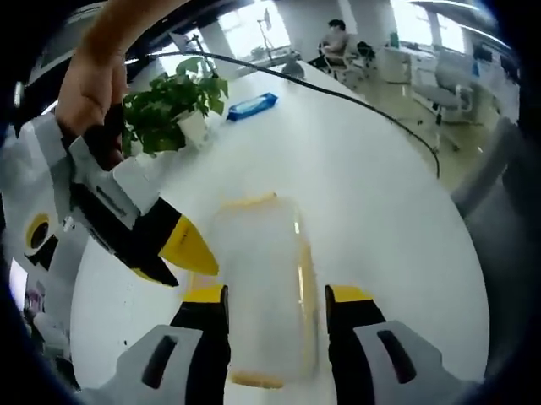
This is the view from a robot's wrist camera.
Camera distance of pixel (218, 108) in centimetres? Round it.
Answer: 54
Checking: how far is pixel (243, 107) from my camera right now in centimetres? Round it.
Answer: 55
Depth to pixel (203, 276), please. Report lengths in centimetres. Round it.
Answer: 23
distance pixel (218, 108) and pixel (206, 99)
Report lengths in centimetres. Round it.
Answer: 7
